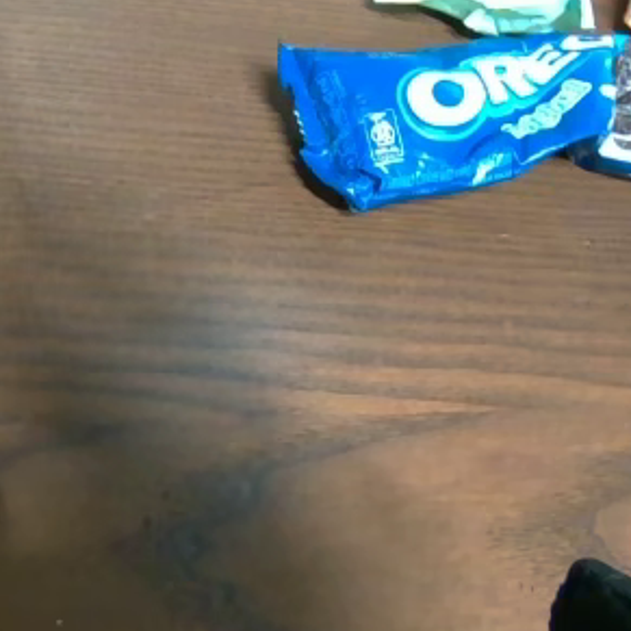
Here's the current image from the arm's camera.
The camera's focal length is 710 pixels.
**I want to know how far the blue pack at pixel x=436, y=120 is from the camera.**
21.7 cm

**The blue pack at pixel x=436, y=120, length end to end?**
10.2 cm

